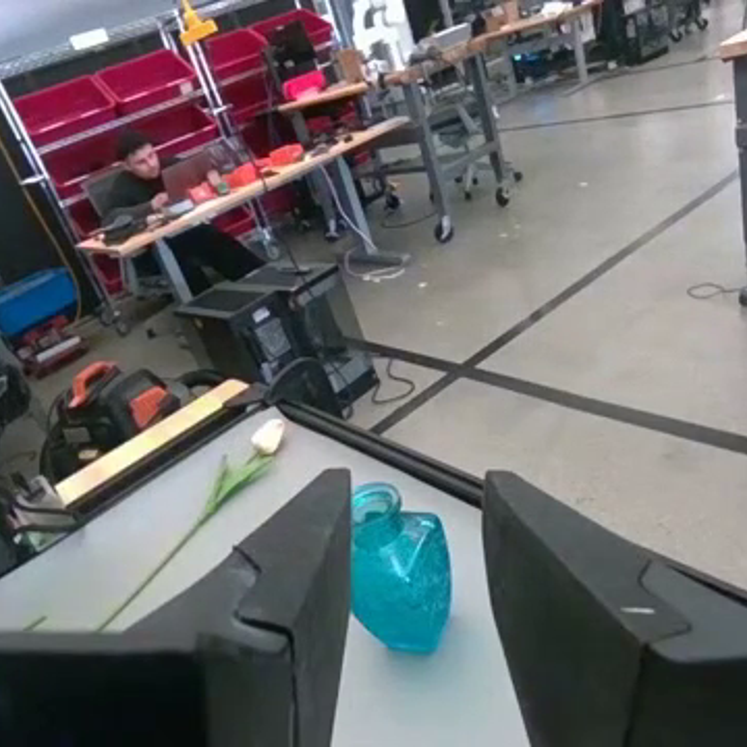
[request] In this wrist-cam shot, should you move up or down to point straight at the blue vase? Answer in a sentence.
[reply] To point right at the blue vase, the image-frame shift for the gripper is down.
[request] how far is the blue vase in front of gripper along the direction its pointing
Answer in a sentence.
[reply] Looking down the gripper's axis, the fingertips are behind the blue vase by 290 mm.
